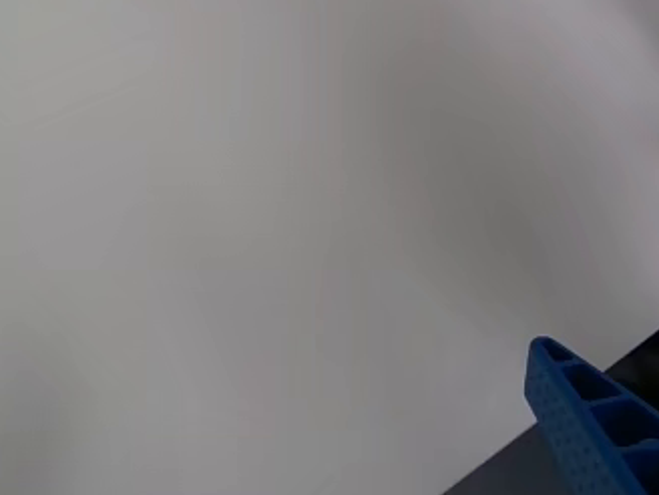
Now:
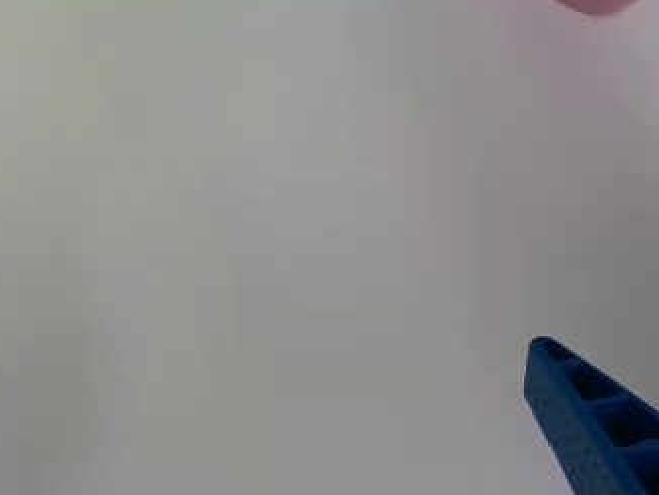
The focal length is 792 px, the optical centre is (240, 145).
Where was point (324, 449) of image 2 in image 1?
[86, 277]
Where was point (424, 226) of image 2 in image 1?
[191, 50]
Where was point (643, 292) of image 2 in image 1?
[432, 97]
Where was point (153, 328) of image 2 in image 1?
out of view
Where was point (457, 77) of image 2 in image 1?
out of view
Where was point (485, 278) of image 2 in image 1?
[260, 96]
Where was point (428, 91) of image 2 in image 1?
out of view
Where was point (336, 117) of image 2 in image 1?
out of view
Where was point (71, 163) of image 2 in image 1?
out of view
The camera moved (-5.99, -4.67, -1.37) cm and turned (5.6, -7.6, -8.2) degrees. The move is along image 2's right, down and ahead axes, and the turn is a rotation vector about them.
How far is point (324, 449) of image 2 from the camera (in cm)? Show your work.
Same point in image 1: (86, 277)
Lens distortion: small
Corrected for the turn = (86, 277) rotated by (-5.6, 7.6, 8.2) degrees = (168, 339)
Shift in x = 168 - 324 = -156 px
Pixels from centre = 168 - 240 = -72 px
Depth = (focal length * move right - pixels from centre * move ahead) / shift = (792 * (-5.99) - (-72) * (-1.37)) / (-156) = (-4744.08 - 98.64) / (-156) = -4842.72 / (-156) = 31.0 cm
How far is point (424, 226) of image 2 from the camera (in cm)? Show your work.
Same point in image 1: (191, 50)
Lens distortion: small
Corrected for the turn = (191, 50) rotated by (-5.6, 7.6, 8.2) degrees = (304, 129)
Shift in x = 304 - 424 = -120 px
Pixels from centre = 304 - 240 = 64 px
Depth = (focal length * move right - pixels from centre * move ahead) / shift = (792 * (-5.99) - 64 * (-1.37)) / (-120) = (-4744.08 - (-87.68)) / (-120) = -4656.4 / (-120) = 38.8 cm
